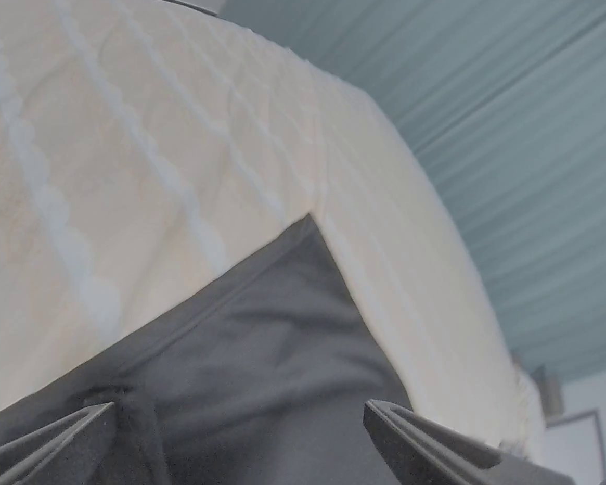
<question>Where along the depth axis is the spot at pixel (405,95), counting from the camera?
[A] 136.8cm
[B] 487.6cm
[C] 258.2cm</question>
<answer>[A] 136.8cm</answer>
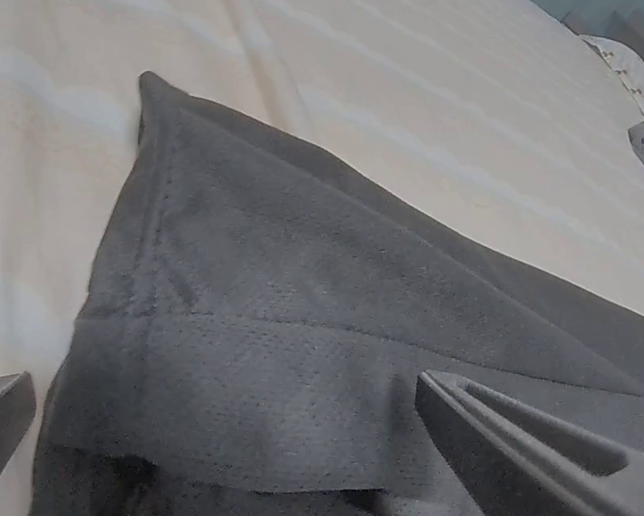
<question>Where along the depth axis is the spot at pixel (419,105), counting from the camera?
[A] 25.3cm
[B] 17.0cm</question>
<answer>[A] 25.3cm</answer>
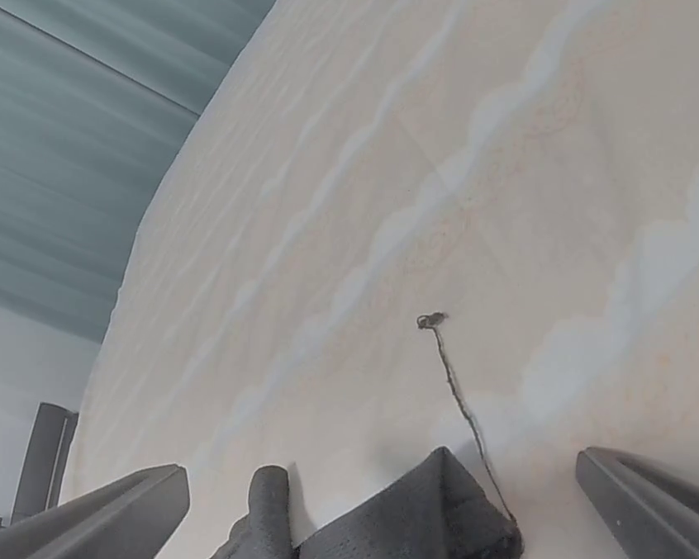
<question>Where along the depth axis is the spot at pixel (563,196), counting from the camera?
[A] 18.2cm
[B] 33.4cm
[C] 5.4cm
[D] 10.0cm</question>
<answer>[D] 10.0cm</answer>
